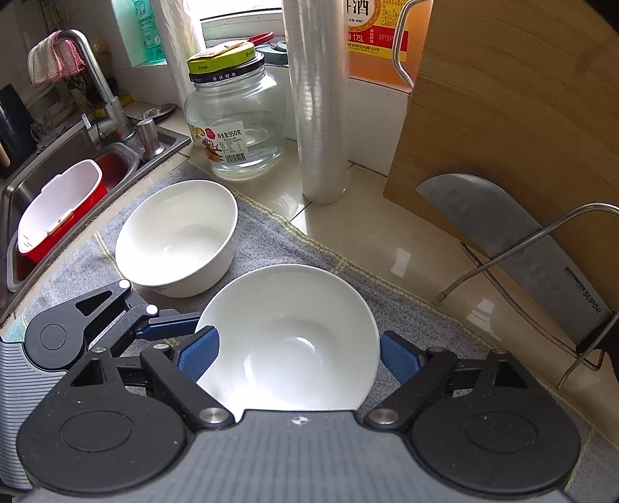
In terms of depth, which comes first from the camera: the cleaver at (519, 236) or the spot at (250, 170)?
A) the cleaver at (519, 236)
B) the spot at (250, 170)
A
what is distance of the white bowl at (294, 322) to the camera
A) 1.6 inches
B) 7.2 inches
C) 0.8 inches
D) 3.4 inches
B
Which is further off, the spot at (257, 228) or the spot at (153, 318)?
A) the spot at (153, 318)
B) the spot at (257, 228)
B
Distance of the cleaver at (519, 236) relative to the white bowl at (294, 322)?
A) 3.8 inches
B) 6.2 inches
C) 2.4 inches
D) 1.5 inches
B
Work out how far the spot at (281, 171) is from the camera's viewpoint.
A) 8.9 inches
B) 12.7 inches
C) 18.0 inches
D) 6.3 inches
B
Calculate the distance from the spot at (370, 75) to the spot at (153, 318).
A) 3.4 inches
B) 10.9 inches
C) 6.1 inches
B
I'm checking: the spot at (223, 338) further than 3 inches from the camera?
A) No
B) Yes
B
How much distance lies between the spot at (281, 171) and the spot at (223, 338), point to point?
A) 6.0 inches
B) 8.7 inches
B
